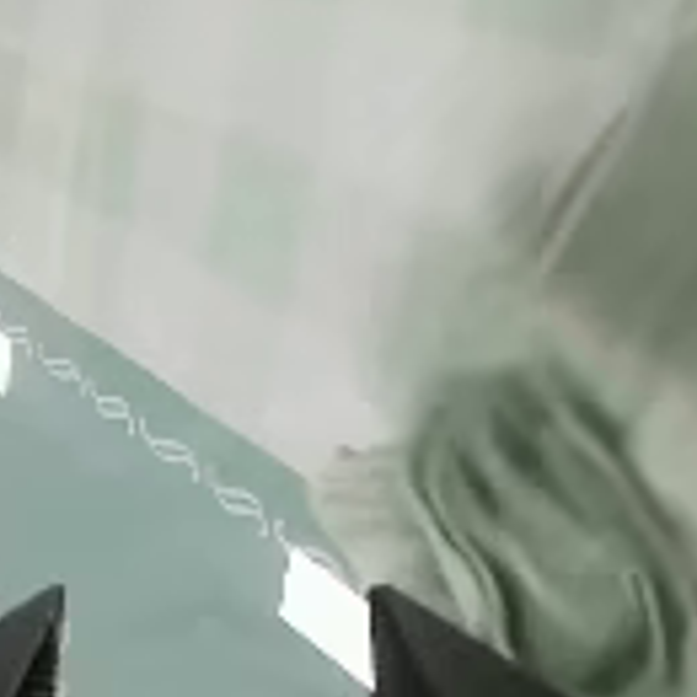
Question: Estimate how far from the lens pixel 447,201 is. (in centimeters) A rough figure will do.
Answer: approximately 28 centimeters

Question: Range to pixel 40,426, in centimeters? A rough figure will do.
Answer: approximately 45 centimeters

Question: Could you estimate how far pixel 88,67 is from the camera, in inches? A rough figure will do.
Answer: approximately 16 inches

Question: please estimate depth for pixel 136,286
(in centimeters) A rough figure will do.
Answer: approximately 39 centimeters

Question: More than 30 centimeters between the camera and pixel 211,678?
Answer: yes

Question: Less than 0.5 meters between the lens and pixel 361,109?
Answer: yes

